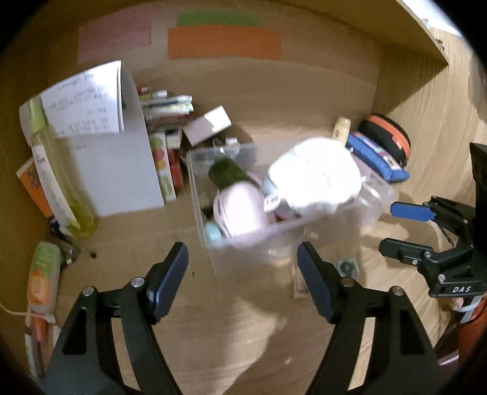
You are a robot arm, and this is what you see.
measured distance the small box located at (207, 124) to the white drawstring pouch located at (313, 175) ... 18.0 cm.
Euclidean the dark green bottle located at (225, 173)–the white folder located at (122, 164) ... 14.3 cm.
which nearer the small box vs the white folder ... The white folder.
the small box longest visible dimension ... 7.1 cm.
